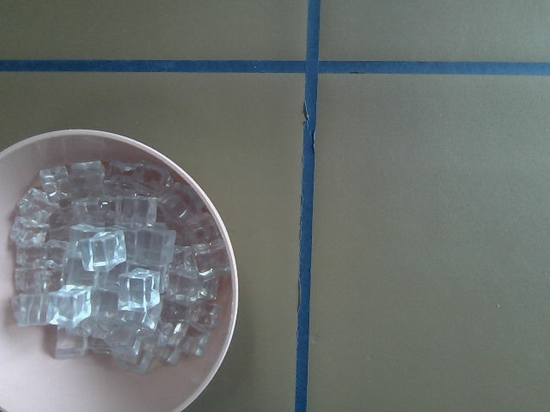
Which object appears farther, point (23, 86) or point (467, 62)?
point (23, 86)

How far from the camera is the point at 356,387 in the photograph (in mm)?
343

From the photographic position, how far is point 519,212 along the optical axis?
326mm

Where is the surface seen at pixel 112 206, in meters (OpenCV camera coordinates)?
(-0.122, 0.001, 0.296)

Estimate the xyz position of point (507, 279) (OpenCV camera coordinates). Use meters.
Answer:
(0.193, 0.062, 0.330)

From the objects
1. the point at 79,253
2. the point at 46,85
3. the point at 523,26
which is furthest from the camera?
the point at 46,85

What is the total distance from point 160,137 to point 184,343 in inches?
6.76

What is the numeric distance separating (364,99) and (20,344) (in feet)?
1.093

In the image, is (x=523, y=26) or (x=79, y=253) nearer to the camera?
(x=79, y=253)

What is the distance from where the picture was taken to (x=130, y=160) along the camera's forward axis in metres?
0.292

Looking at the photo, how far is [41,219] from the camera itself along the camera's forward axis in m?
0.302

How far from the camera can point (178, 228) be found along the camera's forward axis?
296mm

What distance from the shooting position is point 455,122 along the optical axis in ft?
1.069

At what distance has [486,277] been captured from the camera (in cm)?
33.1

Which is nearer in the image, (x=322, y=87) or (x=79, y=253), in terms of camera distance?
(x=79, y=253)

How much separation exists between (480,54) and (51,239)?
0.371 metres

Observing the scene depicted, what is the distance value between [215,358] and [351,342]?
0.133 metres

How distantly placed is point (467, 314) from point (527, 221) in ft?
0.299

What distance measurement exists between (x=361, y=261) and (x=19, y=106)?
32.9cm

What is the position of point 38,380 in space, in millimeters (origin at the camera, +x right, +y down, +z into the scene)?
(-178, 132, 296)

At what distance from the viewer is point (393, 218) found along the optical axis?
0.334 meters

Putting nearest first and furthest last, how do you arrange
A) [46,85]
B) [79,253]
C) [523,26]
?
[79,253], [523,26], [46,85]

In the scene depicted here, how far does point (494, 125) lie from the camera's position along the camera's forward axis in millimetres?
324
